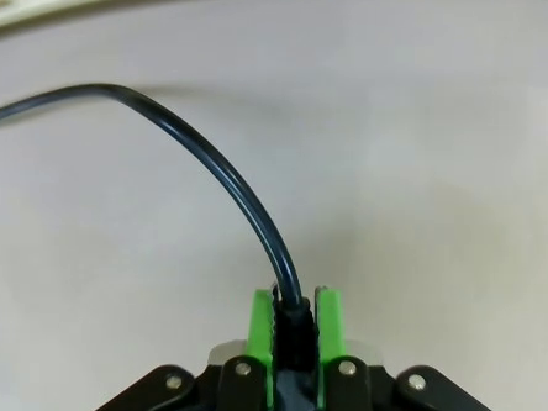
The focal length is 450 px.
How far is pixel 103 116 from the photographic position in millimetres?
256

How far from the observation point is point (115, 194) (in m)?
0.262

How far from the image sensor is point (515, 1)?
0.225m

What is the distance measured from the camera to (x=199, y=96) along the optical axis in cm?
24.9

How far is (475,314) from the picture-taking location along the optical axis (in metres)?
0.254

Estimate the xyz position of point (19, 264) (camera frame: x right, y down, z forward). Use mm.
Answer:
(-178, 42, 275)

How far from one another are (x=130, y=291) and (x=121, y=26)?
165 mm

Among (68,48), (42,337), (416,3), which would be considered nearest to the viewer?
(416,3)

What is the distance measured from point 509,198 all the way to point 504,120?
0.153ft

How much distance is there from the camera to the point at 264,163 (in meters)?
0.252

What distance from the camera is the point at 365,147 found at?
24.6 cm

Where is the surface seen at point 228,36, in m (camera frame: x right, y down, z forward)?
(-0.026, -0.097, 0.243)

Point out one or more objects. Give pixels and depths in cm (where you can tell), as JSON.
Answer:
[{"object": "table", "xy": [474, 173], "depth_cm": 24.2}, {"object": "cable", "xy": [216, 164]}]

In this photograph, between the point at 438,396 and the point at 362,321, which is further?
the point at 362,321

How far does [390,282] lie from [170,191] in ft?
0.459

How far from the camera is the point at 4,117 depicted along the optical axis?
0.857 ft

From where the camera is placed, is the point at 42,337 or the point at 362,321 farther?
the point at 42,337

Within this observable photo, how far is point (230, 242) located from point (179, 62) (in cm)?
11.0
